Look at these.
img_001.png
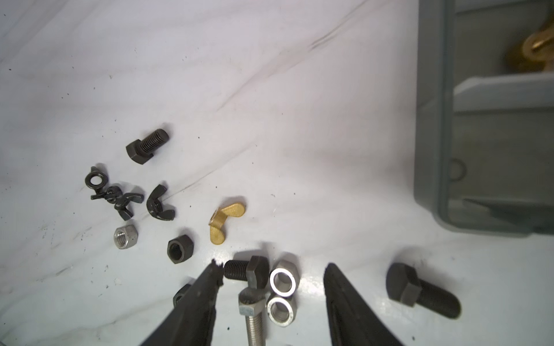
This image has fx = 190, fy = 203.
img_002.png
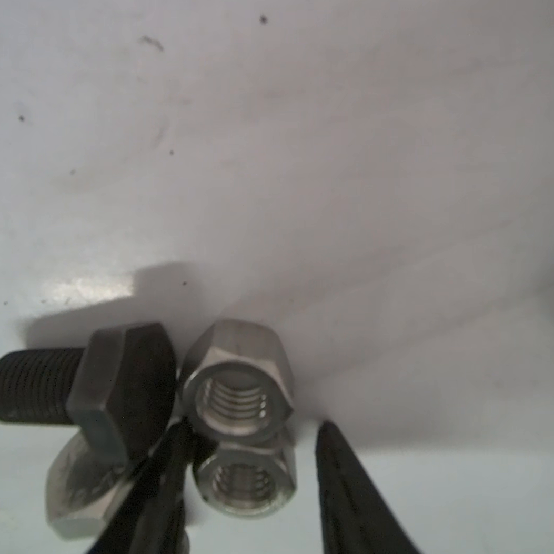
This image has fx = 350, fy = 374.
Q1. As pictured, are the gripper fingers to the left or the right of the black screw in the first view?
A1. left

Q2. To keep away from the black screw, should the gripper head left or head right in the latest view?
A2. right

